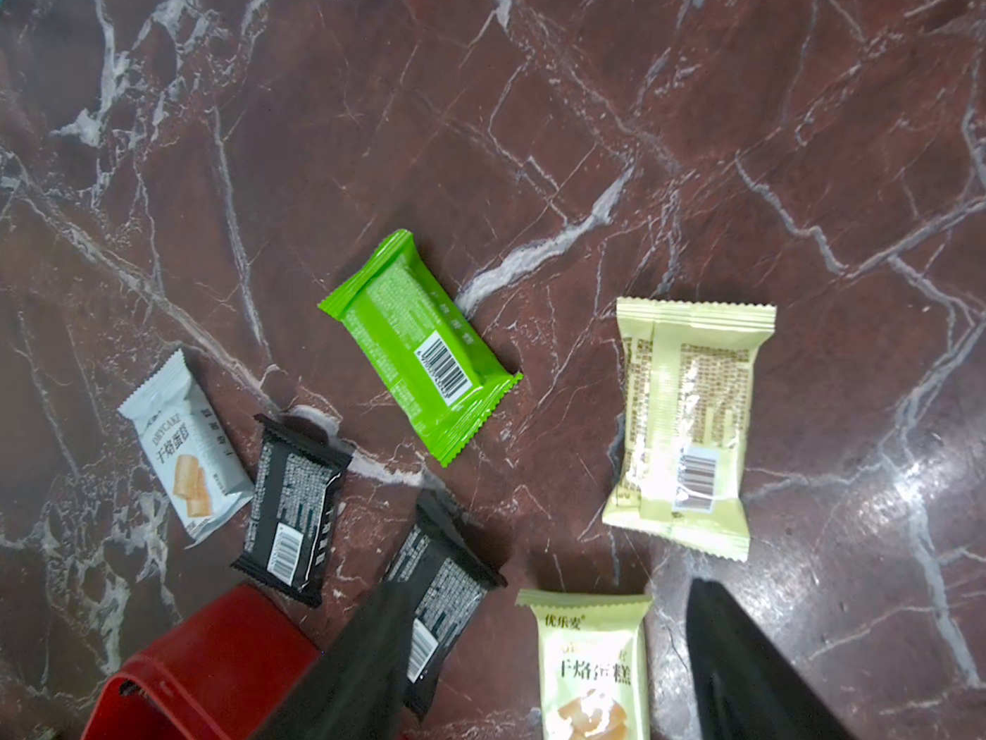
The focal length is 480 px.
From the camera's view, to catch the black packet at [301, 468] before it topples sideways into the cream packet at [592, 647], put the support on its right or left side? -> Right.
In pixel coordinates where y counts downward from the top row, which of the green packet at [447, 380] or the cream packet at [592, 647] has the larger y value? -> The cream packet.
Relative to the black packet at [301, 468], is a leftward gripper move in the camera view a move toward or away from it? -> Toward.
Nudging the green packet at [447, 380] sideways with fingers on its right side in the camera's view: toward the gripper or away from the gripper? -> Away from the gripper.
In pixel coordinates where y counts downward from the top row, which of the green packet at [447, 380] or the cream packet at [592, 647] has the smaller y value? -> The green packet.
